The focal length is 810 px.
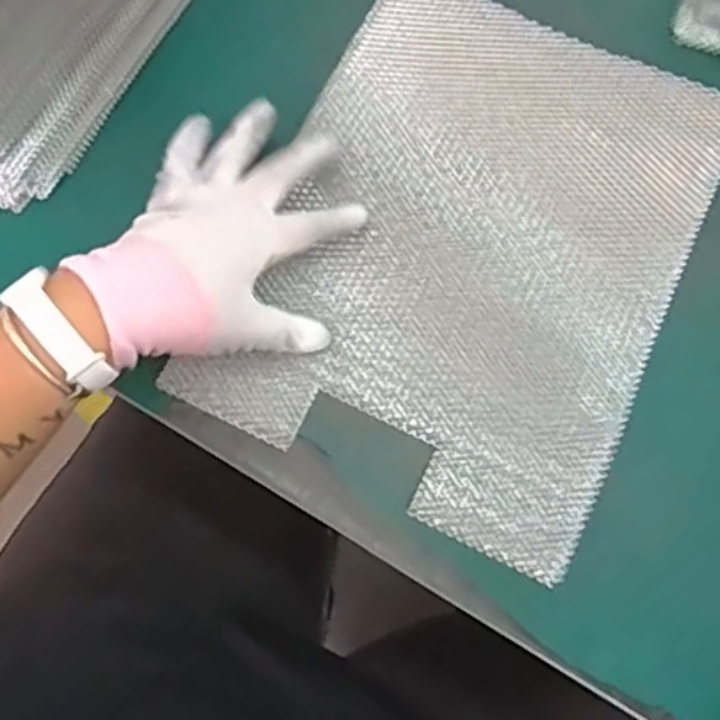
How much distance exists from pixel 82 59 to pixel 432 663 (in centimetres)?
49.9

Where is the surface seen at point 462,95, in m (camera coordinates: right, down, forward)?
(0.067, -0.173, 0.525)

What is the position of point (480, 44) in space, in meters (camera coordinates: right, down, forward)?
(0.080, -0.210, 0.534)

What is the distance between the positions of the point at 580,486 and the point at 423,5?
328 mm

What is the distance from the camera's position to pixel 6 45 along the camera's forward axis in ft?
1.364

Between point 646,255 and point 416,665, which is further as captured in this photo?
point 416,665

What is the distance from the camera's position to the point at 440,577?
0.455 meters

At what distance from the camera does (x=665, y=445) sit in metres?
0.499

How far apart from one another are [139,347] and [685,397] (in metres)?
0.322

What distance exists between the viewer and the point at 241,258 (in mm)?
443

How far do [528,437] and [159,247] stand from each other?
0.230 m

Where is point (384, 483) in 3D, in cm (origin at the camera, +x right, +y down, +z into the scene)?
(1.4, 6.9, 46.4)

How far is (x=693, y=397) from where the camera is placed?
0.495 m

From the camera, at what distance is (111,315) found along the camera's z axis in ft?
1.311

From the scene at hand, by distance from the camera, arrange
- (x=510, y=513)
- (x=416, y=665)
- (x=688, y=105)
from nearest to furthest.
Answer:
(x=510, y=513)
(x=688, y=105)
(x=416, y=665)

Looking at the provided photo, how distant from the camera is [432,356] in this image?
47.9cm

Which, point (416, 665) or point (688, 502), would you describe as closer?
point (688, 502)

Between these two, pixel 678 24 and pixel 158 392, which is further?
pixel 678 24

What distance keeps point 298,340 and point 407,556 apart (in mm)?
135

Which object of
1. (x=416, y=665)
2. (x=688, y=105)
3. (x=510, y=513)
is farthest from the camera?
(x=416, y=665)

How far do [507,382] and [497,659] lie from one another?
260mm

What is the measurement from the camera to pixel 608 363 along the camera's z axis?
0.476 meters

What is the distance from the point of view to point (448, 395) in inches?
18.62
